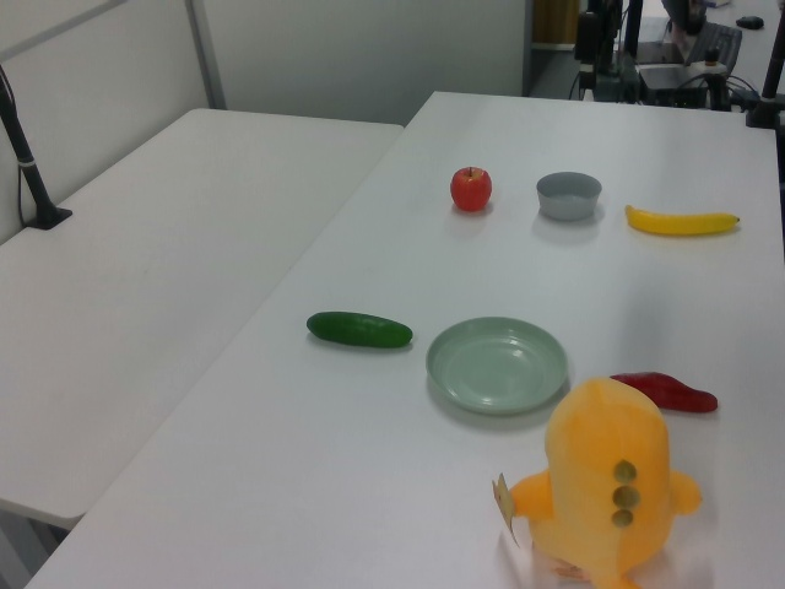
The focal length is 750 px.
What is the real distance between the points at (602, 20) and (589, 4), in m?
0.027
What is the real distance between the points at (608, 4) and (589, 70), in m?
0.088
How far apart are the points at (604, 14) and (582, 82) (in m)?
0.089
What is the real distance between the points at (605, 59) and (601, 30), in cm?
9.6
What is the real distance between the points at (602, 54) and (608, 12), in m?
0.100
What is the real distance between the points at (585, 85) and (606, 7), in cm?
9.9
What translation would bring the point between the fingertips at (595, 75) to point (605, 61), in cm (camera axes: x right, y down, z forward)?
2.2, -2.7, 2.7
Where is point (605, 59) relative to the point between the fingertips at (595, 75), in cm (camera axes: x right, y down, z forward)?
2.1, -3.0, 2.5
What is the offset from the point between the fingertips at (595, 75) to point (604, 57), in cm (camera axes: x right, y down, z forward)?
1.9, -3.3, 2.4
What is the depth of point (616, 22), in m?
1.019
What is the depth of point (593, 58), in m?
0.963
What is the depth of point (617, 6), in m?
0.994
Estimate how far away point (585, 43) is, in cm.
98.9
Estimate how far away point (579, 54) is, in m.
0.972
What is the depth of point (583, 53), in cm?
96.9
